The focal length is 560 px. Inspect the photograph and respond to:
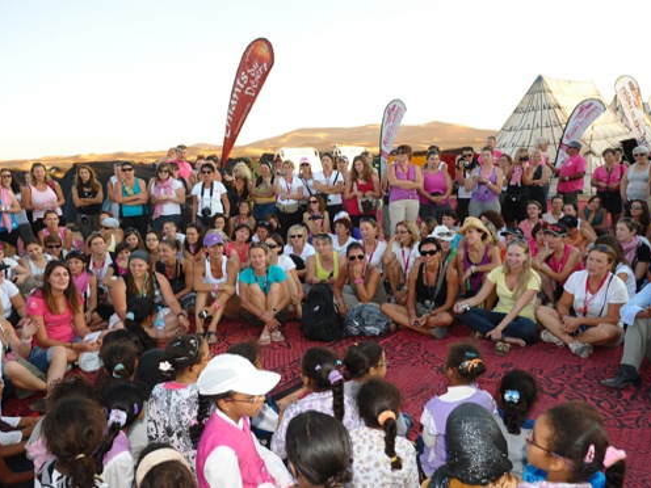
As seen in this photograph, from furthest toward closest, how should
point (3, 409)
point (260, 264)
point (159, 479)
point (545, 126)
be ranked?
point (545, 126) > point (260, 264) > point (3, 409) > point (159, 479)

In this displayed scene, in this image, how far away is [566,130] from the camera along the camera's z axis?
11.3m

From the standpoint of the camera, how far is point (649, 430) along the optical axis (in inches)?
137

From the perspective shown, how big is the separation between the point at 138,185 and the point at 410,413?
5343mm

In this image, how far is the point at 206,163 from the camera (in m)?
7.60

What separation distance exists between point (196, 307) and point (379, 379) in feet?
11.7

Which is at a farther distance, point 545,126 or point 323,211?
point 545,126

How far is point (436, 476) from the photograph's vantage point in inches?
90.2

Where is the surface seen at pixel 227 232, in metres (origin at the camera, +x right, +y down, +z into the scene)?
(-1.37, -0.16, 7.80)

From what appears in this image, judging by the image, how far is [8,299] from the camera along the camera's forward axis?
4920 millimetres

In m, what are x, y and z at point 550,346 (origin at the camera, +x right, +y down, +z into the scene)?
(1.99, 0.91, 4.89)

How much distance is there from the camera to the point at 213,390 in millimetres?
2168

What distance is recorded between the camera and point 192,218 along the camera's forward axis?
815 centimetres

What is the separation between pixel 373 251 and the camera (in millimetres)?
6166

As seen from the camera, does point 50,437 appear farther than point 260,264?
No

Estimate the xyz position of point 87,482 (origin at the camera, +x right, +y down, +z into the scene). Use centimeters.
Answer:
(-93, 93, 217)

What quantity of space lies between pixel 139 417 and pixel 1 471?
834 millimetres

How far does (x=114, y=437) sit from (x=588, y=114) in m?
11.2

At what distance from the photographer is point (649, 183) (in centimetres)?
742

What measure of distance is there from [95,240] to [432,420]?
4.44 m

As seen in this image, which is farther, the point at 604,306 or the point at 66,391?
the point at 604,306

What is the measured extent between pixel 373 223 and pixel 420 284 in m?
0.98

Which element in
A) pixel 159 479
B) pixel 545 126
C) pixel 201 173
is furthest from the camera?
pixel 545 126
